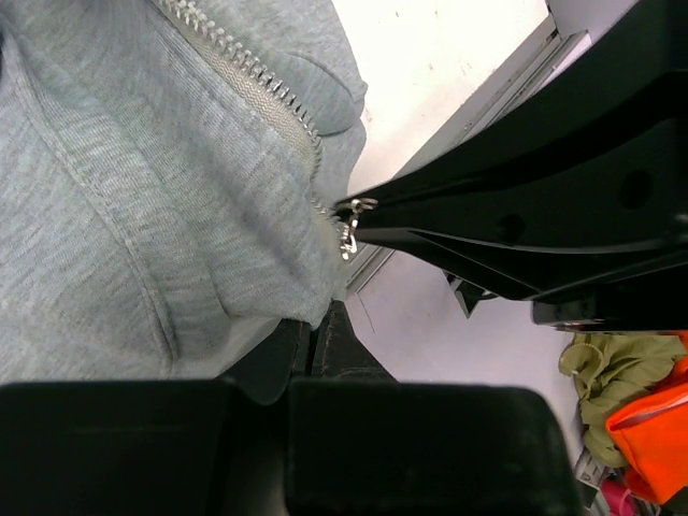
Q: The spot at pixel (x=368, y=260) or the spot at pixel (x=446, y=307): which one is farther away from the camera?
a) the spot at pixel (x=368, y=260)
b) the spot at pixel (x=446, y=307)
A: b)
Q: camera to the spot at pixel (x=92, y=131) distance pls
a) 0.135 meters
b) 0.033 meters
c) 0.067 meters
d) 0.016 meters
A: a)
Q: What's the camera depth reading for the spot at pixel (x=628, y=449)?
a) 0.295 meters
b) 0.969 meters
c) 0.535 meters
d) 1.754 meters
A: c)
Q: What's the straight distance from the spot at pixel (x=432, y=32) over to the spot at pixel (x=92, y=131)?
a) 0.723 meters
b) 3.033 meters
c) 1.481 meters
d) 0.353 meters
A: d)
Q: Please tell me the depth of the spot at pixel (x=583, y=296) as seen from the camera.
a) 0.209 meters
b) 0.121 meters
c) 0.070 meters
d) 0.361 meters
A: b)
